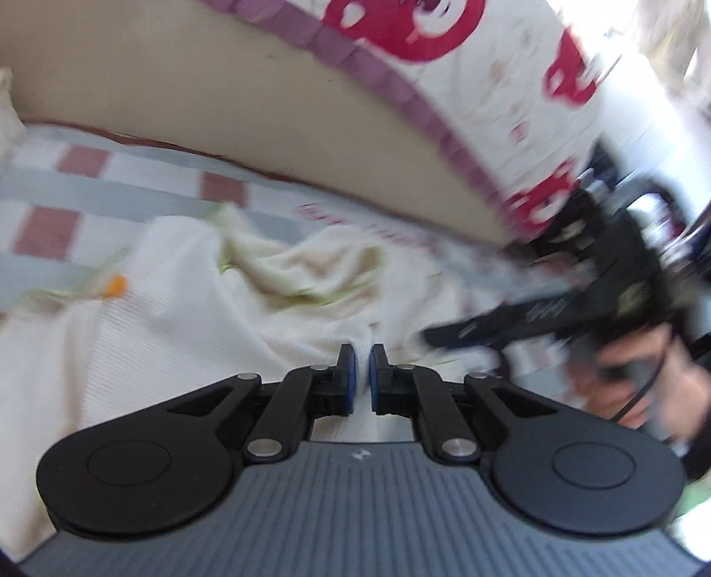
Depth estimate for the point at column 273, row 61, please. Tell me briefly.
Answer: Looking through the camera, the point at column 273, row 61 is about 35.4 cm away.
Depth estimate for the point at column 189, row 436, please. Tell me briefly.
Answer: Looking through the camera, the point at column 189, row 436 is about 6.3 cm away.
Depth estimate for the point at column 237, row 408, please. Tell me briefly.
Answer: Looking through the camera, the point at column 237, row 408 is about 7.9 cm away.
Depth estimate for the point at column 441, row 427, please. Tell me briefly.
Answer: Looking through the camera, the point at column 441, row 427 is about 7.1 cm away.
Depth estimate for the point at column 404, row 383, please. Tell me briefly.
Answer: Looking through the camera, the point at column 404, row 383 is about 10.9 cm away.
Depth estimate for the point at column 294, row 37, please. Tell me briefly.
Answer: Looking through the camera, the point at column 294, row 37 is about 33.0 cm away.
